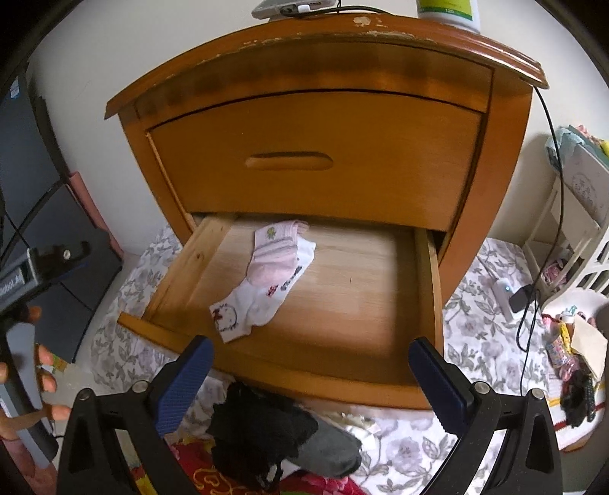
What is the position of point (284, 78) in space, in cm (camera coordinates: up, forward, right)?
(16.3, 15.1, -2.1)

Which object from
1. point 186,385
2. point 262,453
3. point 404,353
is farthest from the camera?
point 404,353

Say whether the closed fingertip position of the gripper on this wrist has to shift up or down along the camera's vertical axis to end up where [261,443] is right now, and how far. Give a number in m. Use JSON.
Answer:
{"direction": "down", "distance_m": 0.148}

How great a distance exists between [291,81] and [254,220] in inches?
11.95

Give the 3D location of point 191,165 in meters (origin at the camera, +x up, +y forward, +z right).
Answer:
(0.131, 0.250, -0.150)

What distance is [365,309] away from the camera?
301 millimetres

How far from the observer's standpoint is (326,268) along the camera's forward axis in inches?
13.78

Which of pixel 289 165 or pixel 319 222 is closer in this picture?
pixel 289 165

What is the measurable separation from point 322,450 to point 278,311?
19.4 centimetres

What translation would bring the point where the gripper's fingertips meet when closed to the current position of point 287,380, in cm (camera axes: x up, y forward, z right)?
(-4.9, 3.4, -1.7)

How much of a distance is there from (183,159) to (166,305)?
200 millimetres

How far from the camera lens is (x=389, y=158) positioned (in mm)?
195

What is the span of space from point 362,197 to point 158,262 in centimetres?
64.0

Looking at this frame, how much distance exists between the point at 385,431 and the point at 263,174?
1.443 feet

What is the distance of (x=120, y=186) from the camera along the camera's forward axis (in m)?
0.834

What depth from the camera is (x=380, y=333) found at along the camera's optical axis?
0.278 meters

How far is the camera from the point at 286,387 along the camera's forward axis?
0.160m

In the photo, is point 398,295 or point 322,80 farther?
point 398,295

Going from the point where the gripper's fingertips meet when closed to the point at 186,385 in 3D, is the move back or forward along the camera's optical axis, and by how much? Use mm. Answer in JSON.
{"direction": "back", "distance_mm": 48}

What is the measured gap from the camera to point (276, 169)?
0.238 metres

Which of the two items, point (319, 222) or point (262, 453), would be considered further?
point (319, 222)

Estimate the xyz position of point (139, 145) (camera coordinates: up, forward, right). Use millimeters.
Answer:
(168, 223, -231)

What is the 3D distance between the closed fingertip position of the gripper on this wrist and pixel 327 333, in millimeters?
165

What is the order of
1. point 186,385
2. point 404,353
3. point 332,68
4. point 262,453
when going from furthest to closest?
point 404,353, point 262,453, point 332,68, point 186,385

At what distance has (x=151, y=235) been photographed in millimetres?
1095

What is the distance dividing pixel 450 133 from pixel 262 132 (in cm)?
17.9

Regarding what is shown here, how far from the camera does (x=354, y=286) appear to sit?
1.068ft
